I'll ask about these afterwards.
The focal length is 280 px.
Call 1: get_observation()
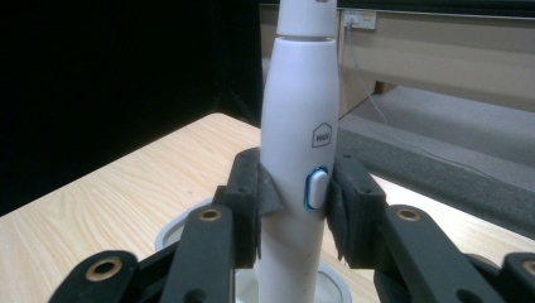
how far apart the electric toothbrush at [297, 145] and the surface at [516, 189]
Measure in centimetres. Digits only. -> 165.9
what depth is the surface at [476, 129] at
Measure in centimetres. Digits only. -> 162.1
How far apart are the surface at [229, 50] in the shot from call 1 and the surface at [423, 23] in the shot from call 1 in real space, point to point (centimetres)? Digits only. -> 87.9
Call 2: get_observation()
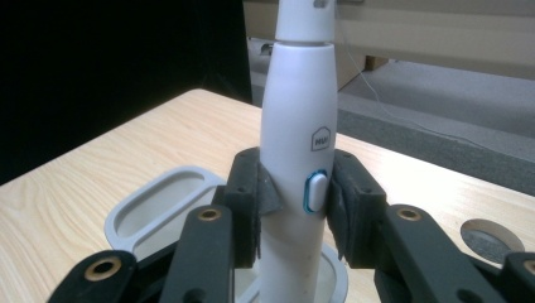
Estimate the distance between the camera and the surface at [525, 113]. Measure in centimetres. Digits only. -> 146.0
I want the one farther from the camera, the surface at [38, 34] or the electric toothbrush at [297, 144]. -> surface at [38, 34]
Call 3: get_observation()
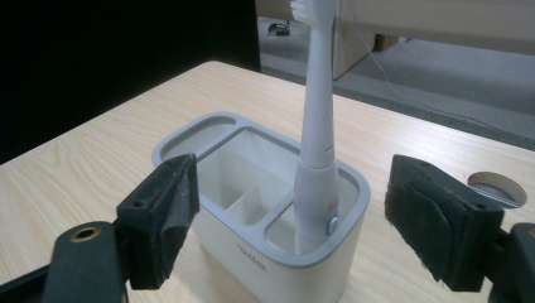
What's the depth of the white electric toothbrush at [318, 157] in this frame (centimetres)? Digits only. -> 11.5
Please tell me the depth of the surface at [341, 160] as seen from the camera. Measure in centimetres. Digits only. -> 32.9
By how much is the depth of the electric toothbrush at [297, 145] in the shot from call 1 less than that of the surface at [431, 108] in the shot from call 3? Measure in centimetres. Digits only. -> 136.4
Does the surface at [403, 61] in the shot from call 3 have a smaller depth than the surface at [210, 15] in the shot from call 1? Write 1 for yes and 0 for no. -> 0
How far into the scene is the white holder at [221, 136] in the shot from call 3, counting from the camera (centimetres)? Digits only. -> 20.7
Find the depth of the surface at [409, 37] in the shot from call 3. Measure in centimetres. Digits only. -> 134.7
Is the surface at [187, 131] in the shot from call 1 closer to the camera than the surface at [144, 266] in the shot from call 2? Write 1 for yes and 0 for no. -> 0
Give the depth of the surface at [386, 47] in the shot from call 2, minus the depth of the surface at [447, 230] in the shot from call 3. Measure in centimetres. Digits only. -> 129.0
